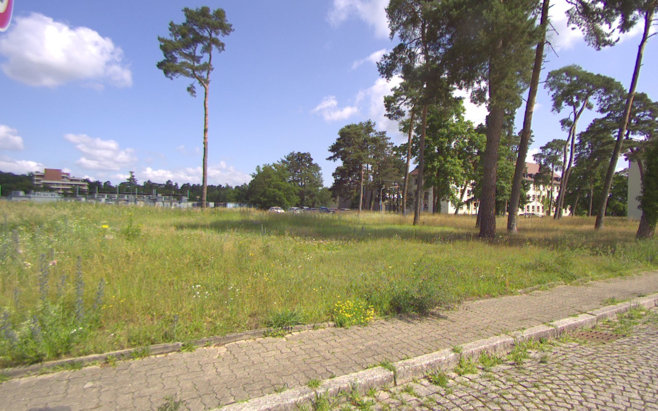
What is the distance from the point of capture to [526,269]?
789 centimetres

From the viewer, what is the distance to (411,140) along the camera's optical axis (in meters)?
54.2

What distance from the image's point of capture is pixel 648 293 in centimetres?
675

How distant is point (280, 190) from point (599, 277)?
2480 inches

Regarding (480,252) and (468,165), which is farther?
(468,165)

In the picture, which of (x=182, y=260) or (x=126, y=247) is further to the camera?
(x=126, y=247)

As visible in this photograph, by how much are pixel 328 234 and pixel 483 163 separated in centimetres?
750

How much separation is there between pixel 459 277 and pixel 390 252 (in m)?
2.96

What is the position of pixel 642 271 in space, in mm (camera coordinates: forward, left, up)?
(9221, -8076, -1630)

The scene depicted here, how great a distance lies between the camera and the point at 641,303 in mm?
6417

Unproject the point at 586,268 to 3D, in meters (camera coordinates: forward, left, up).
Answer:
(8.56, -6.14, -1.45)

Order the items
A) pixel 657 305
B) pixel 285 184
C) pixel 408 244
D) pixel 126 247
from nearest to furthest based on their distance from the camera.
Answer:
1. pixel 657 305
2. pixel 126 247
3. pixel 408 244
4. pixel 285 184

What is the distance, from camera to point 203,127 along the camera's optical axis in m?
39.4

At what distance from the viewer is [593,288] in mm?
6978

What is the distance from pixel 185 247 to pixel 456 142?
4862cm

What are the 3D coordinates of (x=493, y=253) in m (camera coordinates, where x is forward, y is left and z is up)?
(10.51, -4.82, -1.35)

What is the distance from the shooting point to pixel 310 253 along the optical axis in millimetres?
10582

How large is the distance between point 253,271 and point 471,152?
51322 mm

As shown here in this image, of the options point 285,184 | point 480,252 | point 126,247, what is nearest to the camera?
point 126,247

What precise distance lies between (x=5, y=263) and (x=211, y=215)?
19.7m

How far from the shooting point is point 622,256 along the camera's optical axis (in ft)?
32.5

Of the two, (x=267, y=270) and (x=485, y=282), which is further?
(x=267, y=270)

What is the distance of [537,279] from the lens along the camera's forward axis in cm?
731
